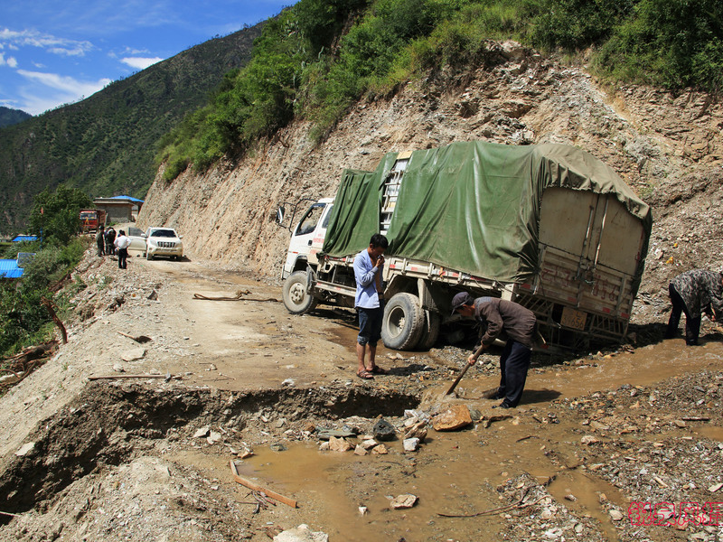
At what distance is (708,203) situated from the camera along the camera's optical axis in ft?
32.8

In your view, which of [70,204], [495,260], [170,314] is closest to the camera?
[495,260]

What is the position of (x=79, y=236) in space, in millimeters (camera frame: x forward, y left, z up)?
(39697, 22678, 2805)

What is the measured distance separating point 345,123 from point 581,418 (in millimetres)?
16239

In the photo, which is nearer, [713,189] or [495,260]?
[495,260]

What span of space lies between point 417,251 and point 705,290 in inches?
177

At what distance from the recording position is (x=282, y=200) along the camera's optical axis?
70.0 ft

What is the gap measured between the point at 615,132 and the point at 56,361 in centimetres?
1233

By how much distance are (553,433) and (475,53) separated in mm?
13090

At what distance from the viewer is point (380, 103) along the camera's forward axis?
17802mm

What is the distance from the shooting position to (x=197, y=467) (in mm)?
3964

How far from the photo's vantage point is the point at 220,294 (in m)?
12.8

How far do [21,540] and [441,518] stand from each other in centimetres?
308

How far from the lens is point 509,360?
17.7 feet

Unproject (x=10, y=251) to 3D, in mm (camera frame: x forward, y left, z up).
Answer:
(50123, 35611, 1972)

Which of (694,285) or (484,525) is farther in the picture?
(694,285)

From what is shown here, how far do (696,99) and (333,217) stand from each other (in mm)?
8649

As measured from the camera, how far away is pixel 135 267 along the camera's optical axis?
1914cm

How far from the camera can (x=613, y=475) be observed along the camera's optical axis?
369 centimetres

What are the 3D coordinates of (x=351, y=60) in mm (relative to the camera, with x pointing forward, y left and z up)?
(19200, 405, 8322)

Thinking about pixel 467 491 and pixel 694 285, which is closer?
pixel 467 491

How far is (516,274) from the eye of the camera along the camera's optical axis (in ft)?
21.1

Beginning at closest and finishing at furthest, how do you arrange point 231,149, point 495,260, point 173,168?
point 495,260
point 231,149
point 173,168
